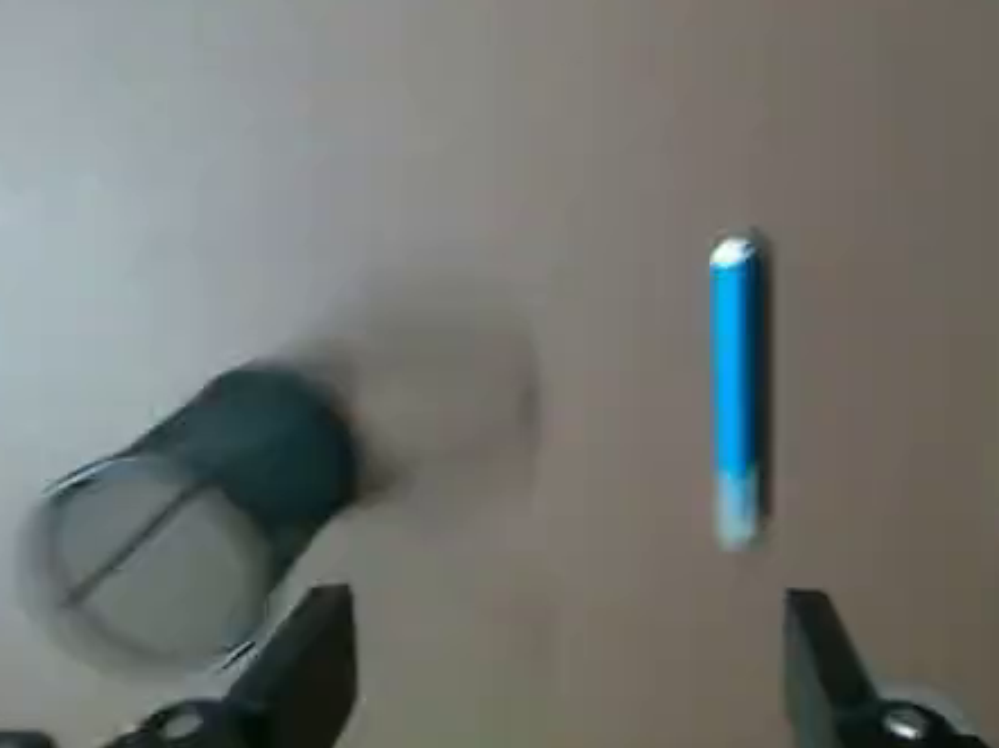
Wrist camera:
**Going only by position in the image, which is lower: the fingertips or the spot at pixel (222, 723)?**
the spot at pixel (222, 723)

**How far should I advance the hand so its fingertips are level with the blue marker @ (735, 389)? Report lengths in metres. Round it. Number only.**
0.22

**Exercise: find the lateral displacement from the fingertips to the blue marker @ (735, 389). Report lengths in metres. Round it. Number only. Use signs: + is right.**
+0.06

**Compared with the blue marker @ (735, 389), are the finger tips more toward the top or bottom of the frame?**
bottom

